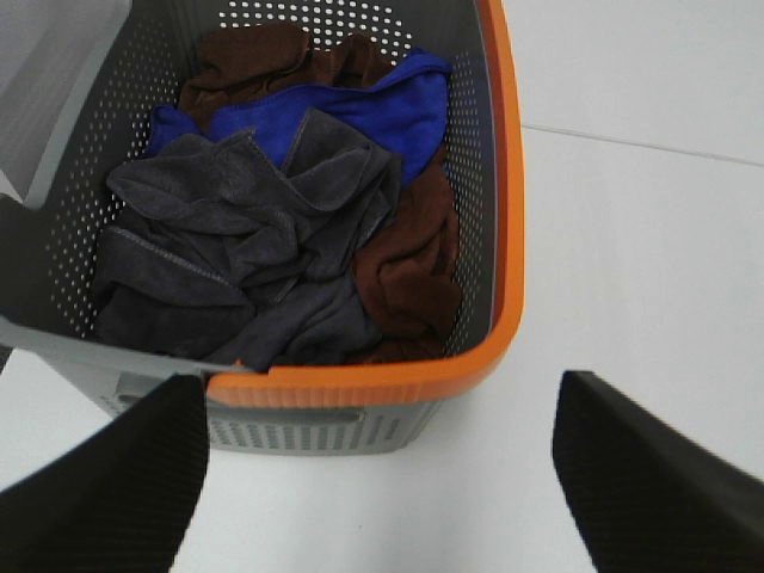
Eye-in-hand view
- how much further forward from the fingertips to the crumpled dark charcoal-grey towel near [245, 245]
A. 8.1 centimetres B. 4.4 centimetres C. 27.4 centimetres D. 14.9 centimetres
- C
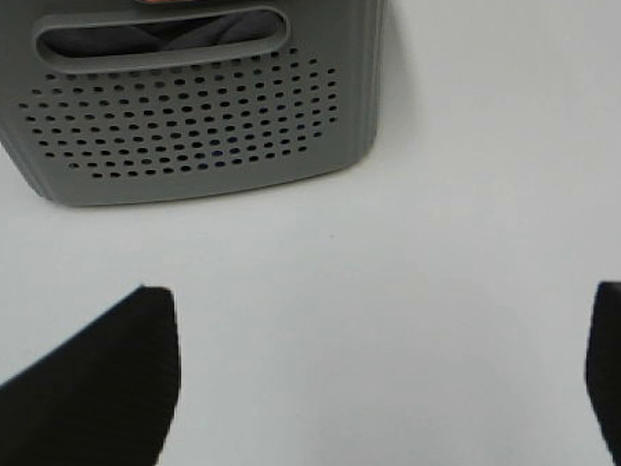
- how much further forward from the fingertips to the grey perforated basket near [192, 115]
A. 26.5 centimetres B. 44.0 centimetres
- A
